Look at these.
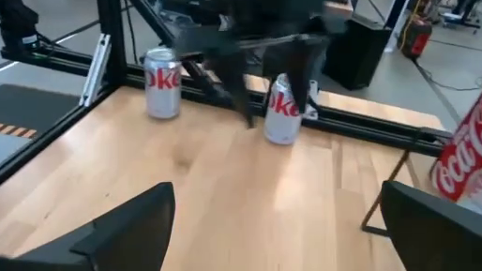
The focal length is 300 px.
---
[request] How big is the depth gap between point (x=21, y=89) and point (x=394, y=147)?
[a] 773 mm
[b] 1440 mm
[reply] b
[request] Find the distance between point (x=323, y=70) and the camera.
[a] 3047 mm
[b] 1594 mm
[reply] a
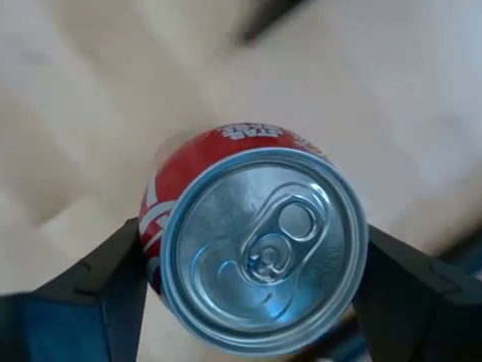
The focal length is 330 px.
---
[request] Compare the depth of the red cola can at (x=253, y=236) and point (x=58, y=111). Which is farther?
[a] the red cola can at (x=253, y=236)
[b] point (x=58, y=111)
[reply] b
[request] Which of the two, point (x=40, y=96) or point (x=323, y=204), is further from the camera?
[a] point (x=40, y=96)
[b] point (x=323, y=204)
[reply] a
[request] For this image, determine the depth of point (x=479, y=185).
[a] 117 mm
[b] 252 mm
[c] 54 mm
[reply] b
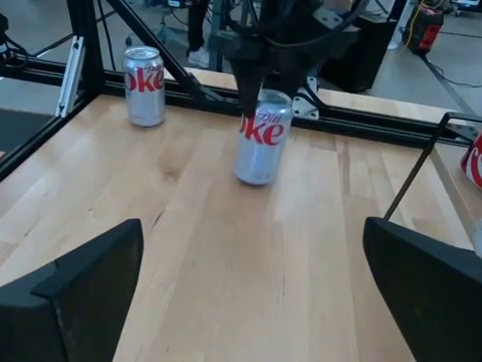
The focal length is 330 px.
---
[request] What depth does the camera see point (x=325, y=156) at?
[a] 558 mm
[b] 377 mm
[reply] a
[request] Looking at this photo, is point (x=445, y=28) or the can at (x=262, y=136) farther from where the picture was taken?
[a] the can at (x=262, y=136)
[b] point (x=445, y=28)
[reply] b
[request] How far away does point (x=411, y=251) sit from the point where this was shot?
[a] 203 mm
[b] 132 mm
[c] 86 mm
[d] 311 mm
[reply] c
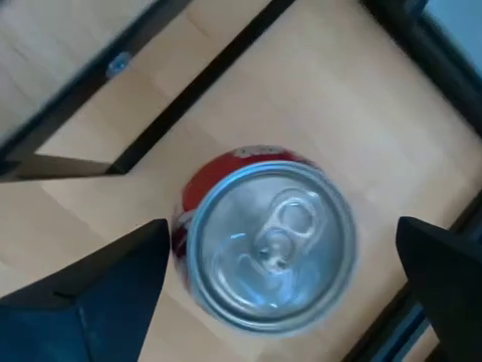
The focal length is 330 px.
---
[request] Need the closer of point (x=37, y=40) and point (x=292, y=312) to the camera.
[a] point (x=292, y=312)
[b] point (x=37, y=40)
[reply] a
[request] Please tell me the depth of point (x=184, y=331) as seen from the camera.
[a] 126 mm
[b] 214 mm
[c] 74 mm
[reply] b
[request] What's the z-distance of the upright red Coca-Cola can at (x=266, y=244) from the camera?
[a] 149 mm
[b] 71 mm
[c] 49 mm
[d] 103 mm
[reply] d
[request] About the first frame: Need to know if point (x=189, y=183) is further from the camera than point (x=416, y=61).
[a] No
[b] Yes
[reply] a
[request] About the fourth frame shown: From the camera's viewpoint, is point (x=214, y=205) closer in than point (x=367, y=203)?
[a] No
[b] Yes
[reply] b
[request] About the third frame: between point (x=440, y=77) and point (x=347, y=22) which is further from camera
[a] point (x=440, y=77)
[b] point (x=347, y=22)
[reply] a
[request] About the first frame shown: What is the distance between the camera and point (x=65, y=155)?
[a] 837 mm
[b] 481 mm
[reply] b
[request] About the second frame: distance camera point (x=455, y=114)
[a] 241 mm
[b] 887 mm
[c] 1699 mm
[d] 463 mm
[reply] a
